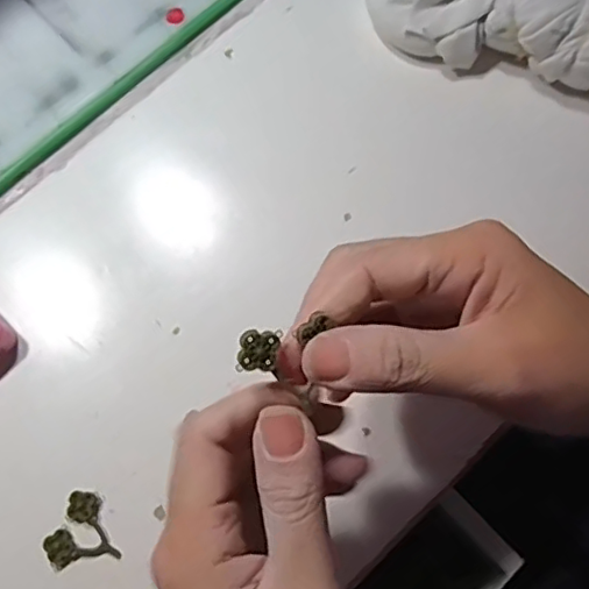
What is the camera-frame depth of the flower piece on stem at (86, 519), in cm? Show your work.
Opposite edges: (72, 492), (96, 558)
Physical span parallel to the image plane ≈ 3.2 cm
Apparent span = √((96 − 72)² + (558 − 492)²) = 70 px
Focal length ≈ 660 px
Depth = focal length × physical span / apparent span = 660 × 3.2 / 70 = 30.2 cm
